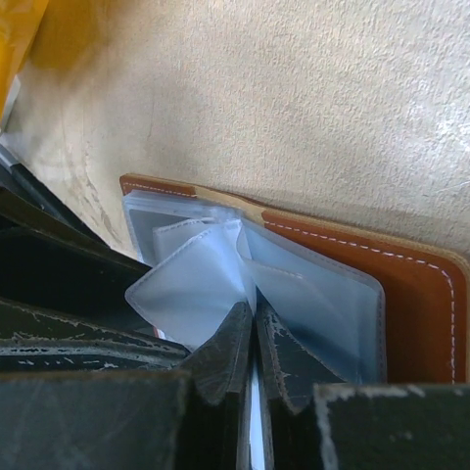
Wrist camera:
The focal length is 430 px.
Query: After spinning the image half a turn, is the wallet at (x=368, y=291) on the right-hand side?
Result: No
Query: If you kept only the pixel columns with index above width / 2, would the wallet at (x=368, y=291) still be visible?
Result: Yes
Query: Which vertical edge of the picture, right or left, is nearest to the brown card holder at (x=423, y=273)?
Result: Right
